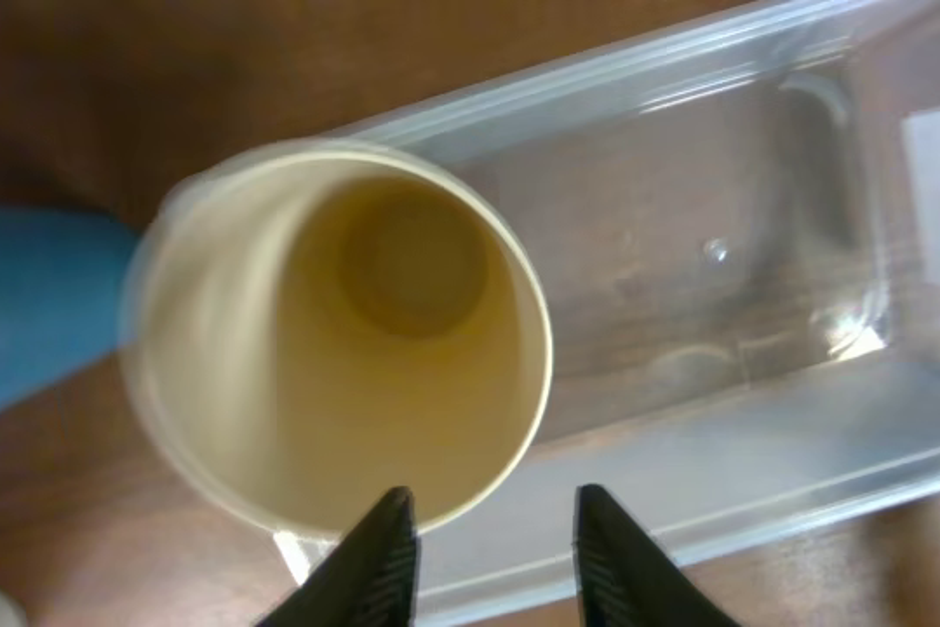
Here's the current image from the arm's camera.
Prompt: The gripper tips — how far from the cup? [inches] Digits only.
Response: 3.3

Prompt: Please report the distance between the lens and the container at column 796, row 389. [inches] Digits only.
Response: 11.9

Prompt: how much to nudge the hand left or right for the container at column 796, row 389
[inches] Digits only. Positive means right.
Response: +6.3

